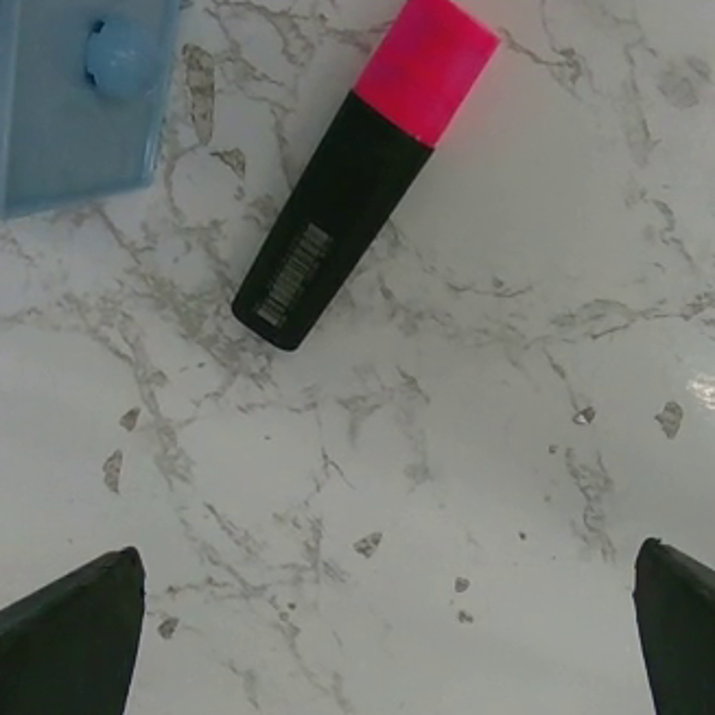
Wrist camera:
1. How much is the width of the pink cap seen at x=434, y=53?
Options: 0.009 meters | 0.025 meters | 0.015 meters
0.025 meters
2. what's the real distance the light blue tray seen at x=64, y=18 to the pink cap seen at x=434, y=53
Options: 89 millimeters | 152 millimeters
89 millimeters
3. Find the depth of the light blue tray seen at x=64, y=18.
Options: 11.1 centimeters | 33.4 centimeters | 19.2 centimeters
19.2 centimeters
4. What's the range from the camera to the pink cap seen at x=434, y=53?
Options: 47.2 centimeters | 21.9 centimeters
21.9 centimeters
